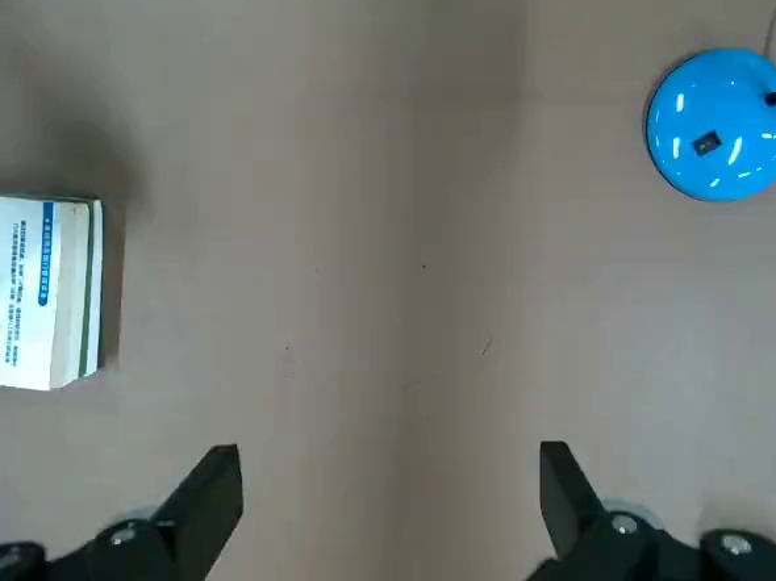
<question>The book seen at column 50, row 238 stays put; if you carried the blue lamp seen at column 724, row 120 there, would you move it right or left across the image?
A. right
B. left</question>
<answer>B. left</answer>
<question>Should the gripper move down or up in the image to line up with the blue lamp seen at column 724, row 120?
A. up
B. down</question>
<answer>A. up</answer>
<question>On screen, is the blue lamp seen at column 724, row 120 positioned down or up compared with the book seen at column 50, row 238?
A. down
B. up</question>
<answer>B. up</answer>
